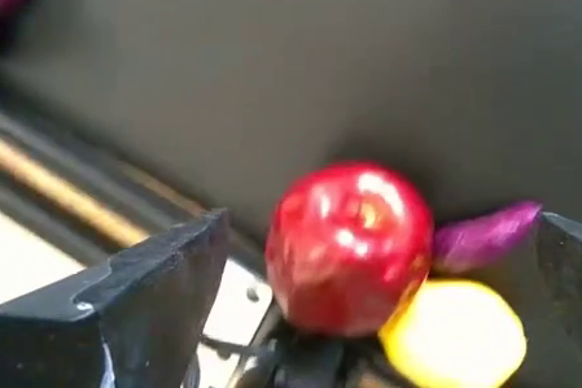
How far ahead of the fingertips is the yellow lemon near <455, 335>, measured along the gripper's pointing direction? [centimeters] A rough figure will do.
8 cm along the approach axis.

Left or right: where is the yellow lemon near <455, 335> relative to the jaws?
Hmm, right.

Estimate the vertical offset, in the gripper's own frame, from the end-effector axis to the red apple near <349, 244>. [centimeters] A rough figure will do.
Shift 5 cm down.

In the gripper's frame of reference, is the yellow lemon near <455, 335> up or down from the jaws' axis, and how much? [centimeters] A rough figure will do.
The gripper should go 11 cm down.

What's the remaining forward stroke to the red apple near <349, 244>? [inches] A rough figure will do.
Roughly 3 in.

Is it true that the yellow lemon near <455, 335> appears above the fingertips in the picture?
No.

